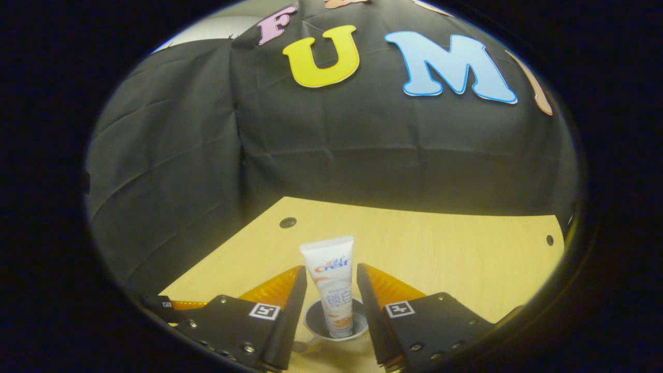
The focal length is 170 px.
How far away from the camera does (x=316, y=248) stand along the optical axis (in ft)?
0.344

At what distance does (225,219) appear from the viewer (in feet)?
2.404

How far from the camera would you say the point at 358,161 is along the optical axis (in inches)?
21.51

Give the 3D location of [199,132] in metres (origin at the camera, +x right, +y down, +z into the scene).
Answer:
(-0.603, -0.305, 0.535)

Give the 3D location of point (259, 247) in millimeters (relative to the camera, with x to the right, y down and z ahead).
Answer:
(-187, 167, 383)

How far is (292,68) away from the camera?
46.0cm

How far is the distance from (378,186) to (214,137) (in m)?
0.771

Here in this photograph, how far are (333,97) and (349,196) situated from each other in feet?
1.338

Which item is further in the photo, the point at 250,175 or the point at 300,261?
the point at 250,175

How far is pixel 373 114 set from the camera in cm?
45.0

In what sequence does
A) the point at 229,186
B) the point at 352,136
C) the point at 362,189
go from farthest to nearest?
the point at 229,186
the point at 362,189
the point at 352,136

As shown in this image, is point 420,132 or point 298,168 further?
point 298,168

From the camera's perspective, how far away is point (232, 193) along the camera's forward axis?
76.1 cm

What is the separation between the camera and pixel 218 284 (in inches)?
10.08

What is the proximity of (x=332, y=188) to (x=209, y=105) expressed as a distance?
0.749m

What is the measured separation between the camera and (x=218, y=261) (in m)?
0.329

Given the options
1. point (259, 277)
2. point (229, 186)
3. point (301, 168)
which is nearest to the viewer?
point (259, 277)

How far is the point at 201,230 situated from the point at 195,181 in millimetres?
273

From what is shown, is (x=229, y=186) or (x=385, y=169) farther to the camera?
(x=229, y=186)

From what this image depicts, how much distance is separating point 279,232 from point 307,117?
0.452m

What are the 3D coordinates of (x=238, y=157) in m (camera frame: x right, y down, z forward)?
(-0.487, -0.201, 0.755)

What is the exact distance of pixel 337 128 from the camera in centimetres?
52.2

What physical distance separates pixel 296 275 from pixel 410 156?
475mm
